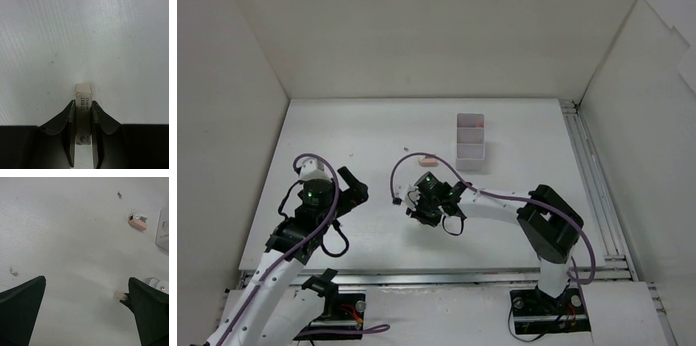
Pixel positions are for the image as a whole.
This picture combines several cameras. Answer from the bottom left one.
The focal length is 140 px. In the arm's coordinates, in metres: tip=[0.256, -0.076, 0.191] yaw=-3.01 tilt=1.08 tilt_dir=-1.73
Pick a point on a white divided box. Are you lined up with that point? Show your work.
White divided box: pixel (166, 228)
Spot straight below the gripper: (51, 279)
Gap right in the image ≈ 0.349 m
Gap up in the image ≈ 0.169 m
Image right, in the arm's axes = (cos(yaw), sin(yaw)) = (cos(-3.01), sin(-3.01)) = (-0.991, -0.131)
Image up, in the arm's axes = (-sin(yaw), cos(yaw)) = (0.131, -0.991)
Move = gap right × image right + gap up × image up = 0.349 × (-0.991, -0.131) + 0.169 × (0.131, -0.991) = (-0.324, -0.213) m
Target = tip + move = (0.256, -0.076) + (-0.324, -0.213) = (-0.068, -0.289) m
Length of the move = √((-0.324)² + (-0.213)²) = 0.388 m
Lined up (within 0.02 m)? 0.388 ≥ 0.02, so no
